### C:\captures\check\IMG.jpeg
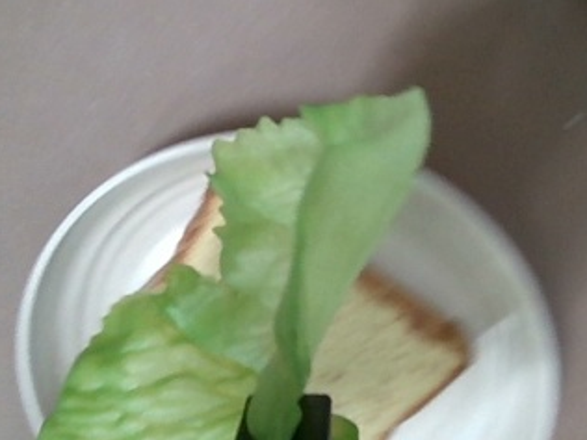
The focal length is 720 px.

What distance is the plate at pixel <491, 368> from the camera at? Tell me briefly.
10.7 inches or so.
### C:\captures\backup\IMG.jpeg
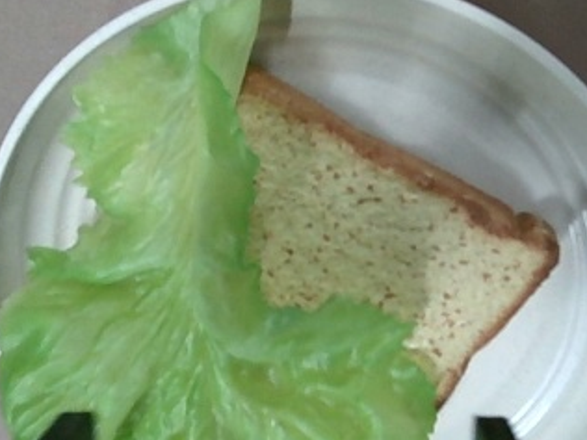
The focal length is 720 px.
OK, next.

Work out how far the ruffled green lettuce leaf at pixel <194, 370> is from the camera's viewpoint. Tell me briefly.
Roughly 8.1 inches from the viewpoint.
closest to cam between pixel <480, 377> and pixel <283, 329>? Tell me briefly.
Pixel <283, 329>, it seems.
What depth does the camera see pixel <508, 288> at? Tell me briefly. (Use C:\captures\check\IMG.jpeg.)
It's about 9.9 inches away.
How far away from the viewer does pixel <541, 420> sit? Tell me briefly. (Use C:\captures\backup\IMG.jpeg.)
About 8.9 inches.
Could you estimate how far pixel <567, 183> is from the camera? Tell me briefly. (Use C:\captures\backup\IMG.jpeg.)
It's roughly 7.7 inches from the lens.
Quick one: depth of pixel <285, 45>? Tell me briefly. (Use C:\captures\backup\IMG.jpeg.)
The camera is 7.6 inches from pixel <285, 45>.
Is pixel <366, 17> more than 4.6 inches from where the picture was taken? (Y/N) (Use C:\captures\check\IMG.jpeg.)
Y.
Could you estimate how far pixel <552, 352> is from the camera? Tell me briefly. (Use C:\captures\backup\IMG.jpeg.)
It's about 8.6 inches away.
